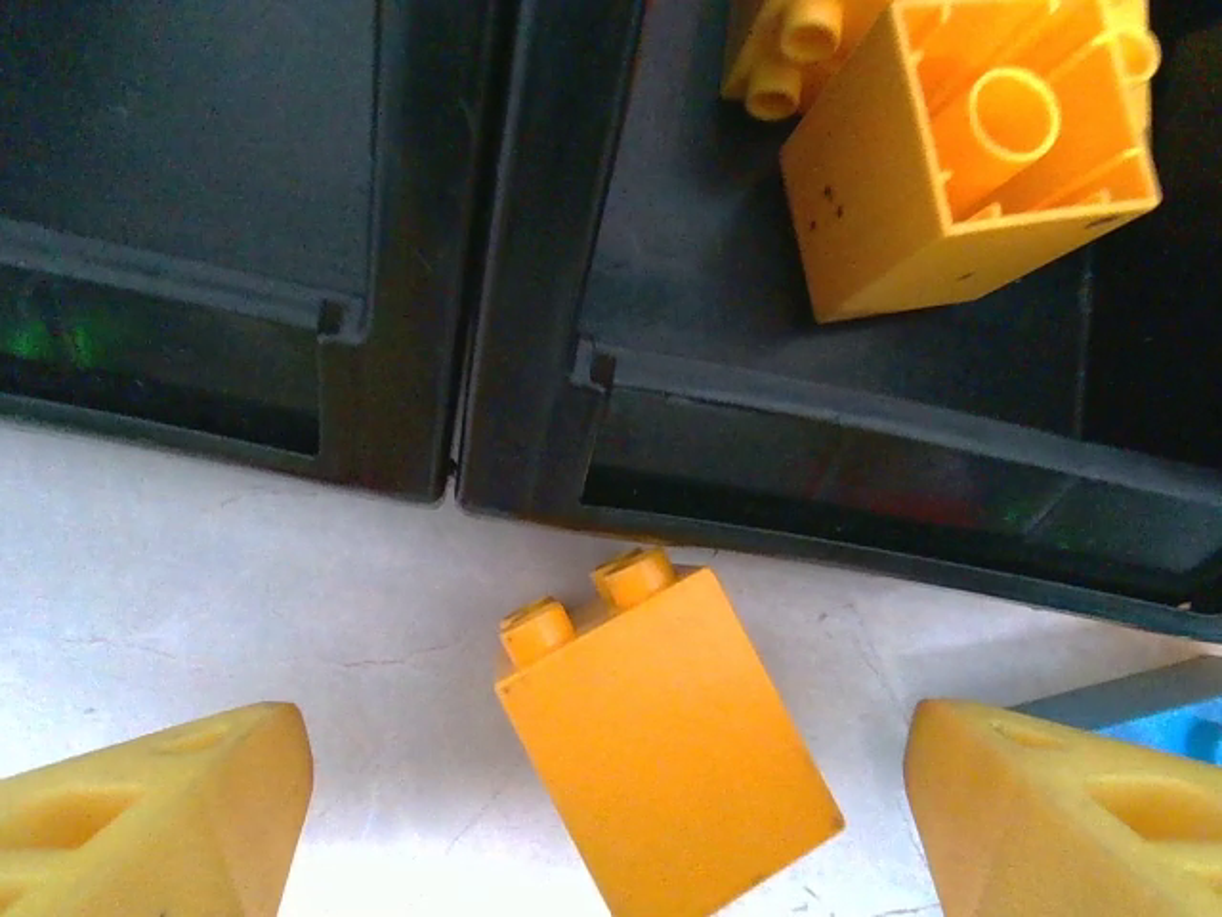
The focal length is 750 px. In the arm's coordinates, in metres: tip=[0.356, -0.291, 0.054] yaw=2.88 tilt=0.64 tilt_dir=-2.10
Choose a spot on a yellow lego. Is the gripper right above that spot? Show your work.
Yellow lego: at (669, 755)
Where the gripper would land: (606, 744)
Error right in the image ~ 0.008 m
Error up in the image ~ -0.002 m
Image right, in the arm's axes = (cos(yaw), sin(yaw)) = (cos(2.88), sin(2.88)) = (-0.966, 0.259)
Image up, in the arm's axes = (-sin(yaw), cos(yaw)) = (-0.259, -0.966)
Move = error right * image right + error up * image up = 0.008 * (-0.966, 0.259) + (-0.002) * (-0.259, -0.966) = (-0.007, 0.004) m
New position = tip + move = (0.356, -0.291) + (-0.007, 0.004) = (0.349, -0.287) m
Length of the move = sqrt((-0.007)**2 + 0.004**2) = 0.008 m
Lined up (within 0.02 m)? 0.008 < 0.02, so yes
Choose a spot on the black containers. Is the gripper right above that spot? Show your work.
Black containers: at (516, 287)
Where the gripper would land: (606, 744)
Error right in the image ~ -0.013 m
Error up in the image ~ 0.048 m
Image right, in the arm's axes = (cos(yaw), sin(yaw)) = (cos(2.88), sin(2.88)) = (-0.966, 0.259)
Image up, in the arm's axes = (-sin(yaw), cos(yaw)) = (-0.259, -0.966)
Move = error right * image right + error up * image up = -0.013 * (-0.966, 0.259) + 0.048 * (-0.259, -0.966) = (0.000, -0.050) m
New position = tip + move = (0.356, -0.291) + (0.000, -0.050) = (0.356, -0.341) m
Length of the move = sqrt(0.000**2 + (-0.050)**2) = 0.050 m
Lined up (within 0.02 m)? 0.050 >= 0.02, so no
